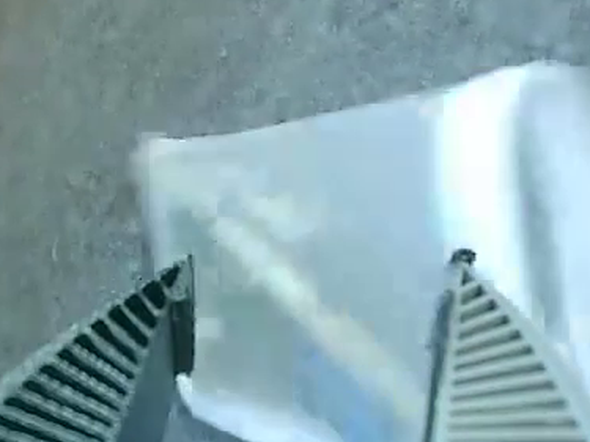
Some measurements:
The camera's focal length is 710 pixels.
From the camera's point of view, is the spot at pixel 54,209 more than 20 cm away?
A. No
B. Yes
B. Yes
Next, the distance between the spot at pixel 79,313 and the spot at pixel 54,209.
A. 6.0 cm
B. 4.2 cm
A. 6.0 cm
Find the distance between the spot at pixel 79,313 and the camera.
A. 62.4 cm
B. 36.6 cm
B. 36.6 cm
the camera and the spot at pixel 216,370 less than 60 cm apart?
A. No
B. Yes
B. Yes
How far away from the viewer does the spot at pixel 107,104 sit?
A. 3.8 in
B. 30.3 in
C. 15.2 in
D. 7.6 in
C. 15.2 in
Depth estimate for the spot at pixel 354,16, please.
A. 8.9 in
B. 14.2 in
B. 14.2 in
